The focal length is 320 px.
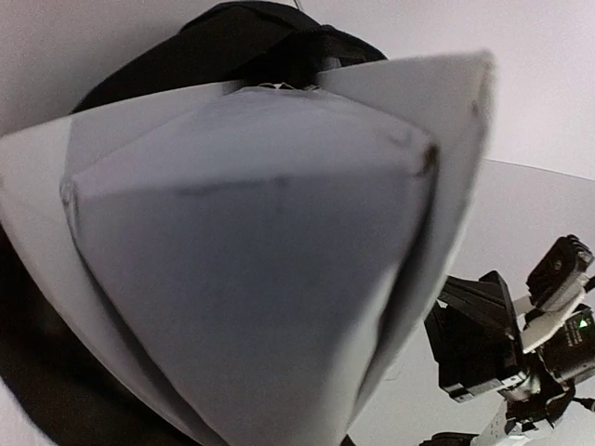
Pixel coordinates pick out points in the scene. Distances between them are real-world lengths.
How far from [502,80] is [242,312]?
597mm

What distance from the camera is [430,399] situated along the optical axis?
2.201ft

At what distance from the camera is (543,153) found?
2.004ft

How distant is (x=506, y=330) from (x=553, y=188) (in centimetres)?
76.7

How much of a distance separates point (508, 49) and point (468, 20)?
0.292ft

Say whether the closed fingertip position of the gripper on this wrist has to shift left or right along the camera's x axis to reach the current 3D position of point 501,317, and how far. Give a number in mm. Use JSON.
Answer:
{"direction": "right", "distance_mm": 159}

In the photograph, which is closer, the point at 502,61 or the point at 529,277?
the point at 529,277

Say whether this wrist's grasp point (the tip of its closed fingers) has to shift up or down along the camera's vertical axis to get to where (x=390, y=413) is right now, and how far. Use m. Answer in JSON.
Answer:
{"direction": "down", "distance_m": 0.466}

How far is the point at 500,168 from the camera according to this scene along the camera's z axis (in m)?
0.738

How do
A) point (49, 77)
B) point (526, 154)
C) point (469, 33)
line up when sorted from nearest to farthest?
point (49, 77) → point (469, 33) → point (526, 154)

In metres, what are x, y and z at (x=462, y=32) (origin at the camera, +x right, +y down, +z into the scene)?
(0.261, -0.280, 0.373)

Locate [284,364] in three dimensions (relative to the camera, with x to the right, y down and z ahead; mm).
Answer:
(-1, 37, 75)

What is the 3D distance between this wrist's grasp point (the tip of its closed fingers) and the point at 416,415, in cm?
81.6

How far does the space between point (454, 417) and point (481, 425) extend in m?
0.084

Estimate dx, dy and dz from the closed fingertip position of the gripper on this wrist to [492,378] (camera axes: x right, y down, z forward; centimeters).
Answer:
(14.9, 6.7, 8.6)

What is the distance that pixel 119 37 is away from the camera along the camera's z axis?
0.491 ft

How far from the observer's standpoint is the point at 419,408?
0.675 metres

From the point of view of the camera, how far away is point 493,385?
0.181 m

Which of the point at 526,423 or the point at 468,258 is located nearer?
the point at 526,423

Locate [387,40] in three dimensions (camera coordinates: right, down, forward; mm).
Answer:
(160, -290, 448)

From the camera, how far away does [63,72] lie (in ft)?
0.405

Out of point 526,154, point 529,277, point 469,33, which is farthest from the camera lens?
point 526,154

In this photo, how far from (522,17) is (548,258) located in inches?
14.02

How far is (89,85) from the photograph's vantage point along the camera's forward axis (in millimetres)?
141

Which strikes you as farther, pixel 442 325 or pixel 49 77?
pixel 442 325

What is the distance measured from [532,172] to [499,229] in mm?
200

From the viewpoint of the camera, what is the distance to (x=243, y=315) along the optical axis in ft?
0.245
